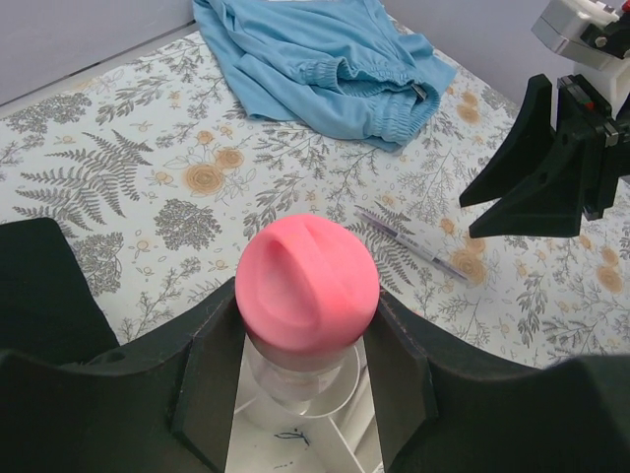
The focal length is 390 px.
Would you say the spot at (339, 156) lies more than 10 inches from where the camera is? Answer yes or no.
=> yes
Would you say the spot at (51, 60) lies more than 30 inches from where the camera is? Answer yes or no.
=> no
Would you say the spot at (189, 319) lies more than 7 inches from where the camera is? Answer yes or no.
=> no
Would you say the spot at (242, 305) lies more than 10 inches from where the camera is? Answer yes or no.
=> no
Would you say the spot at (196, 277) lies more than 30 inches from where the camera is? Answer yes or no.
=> no
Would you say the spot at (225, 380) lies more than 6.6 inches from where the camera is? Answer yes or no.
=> no
